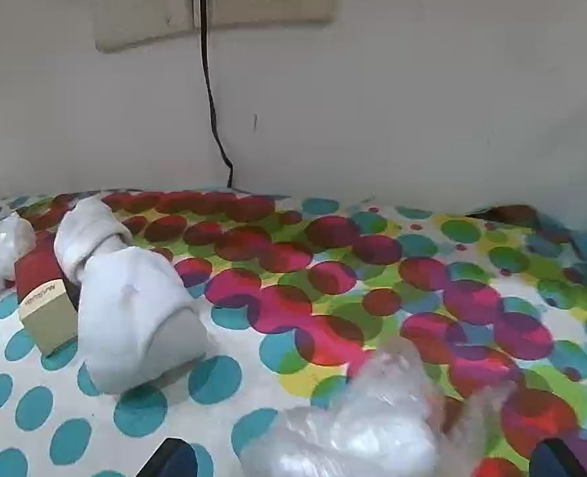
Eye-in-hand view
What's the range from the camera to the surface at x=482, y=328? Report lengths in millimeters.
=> 166
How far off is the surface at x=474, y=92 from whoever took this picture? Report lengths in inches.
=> 8.1
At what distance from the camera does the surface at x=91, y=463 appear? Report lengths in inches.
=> 5.1
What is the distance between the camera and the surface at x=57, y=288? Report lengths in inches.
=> 6.9
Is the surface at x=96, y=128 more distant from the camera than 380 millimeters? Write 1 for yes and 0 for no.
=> 0
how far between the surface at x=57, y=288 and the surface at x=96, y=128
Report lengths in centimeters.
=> 16.6
